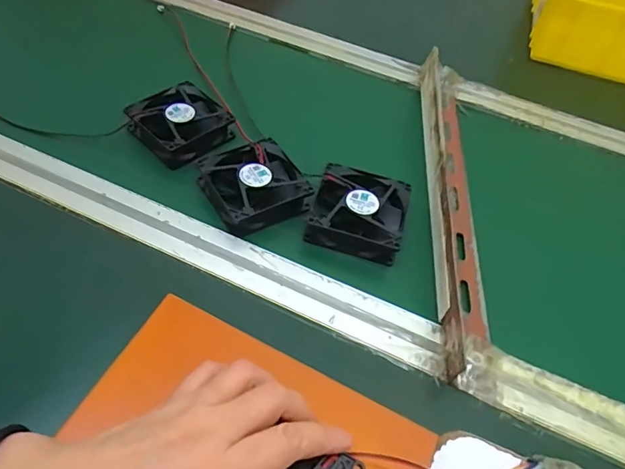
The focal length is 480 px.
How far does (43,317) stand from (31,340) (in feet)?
0.109

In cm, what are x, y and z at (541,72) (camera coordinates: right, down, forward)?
(30.3, -21.6, 67.2)

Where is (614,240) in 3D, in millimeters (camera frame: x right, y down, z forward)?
(320, 7, 542)

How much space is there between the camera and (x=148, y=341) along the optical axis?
318 mm

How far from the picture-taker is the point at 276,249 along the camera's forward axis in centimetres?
42.9

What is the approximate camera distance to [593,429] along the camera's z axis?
34.8 cm

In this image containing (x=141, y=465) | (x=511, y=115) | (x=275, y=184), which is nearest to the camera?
(x=141, y=465)

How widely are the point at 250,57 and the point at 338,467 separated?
1.522 feet

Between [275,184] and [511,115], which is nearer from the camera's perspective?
[275,184]

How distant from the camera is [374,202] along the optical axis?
42.4cm

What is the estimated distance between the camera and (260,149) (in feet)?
1.454

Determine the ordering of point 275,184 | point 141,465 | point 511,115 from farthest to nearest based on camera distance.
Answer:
point 511,115 → point 275,184 → point 141,465

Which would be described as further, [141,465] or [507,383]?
[507,383]

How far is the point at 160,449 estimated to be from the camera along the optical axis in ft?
0.751

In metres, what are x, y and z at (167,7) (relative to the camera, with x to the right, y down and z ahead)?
(-0.188, -0.294, 0.615)

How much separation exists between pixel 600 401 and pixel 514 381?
60 mm

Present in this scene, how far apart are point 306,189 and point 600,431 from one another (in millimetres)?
276

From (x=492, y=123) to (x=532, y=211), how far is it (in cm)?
10.8

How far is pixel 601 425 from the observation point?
1.148ft

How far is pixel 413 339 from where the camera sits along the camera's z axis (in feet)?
1.213

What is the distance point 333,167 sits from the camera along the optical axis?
1.467 feet

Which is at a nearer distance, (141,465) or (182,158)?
(141,465)

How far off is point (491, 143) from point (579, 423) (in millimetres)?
314
